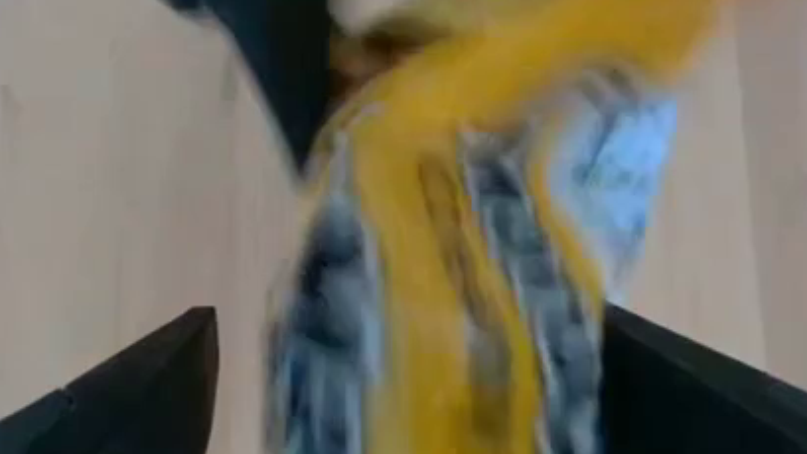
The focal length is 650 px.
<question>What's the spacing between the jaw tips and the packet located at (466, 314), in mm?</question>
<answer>29mm</answer>
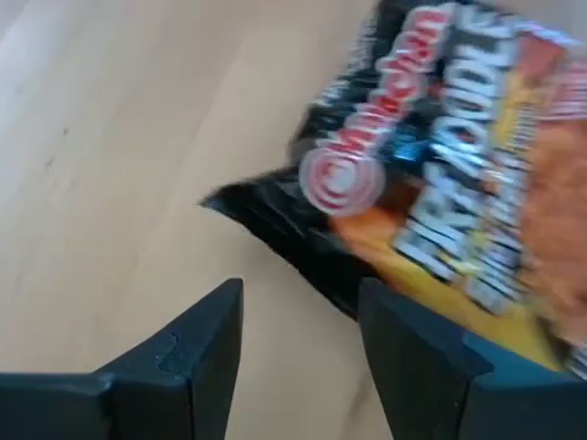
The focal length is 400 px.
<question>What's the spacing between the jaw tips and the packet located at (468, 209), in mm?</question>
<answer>63mm</answer>
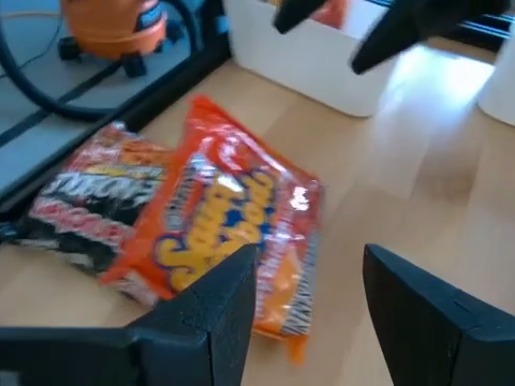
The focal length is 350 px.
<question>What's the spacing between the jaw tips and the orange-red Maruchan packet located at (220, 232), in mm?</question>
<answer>85mm</answer>
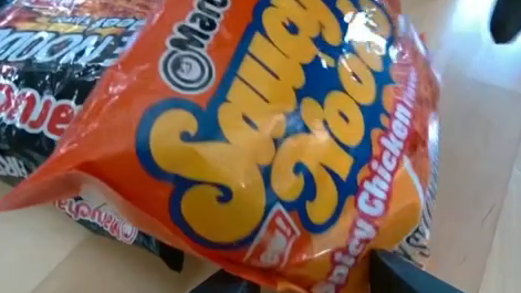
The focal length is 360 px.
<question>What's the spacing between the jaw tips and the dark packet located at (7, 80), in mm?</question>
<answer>131mm</answer>
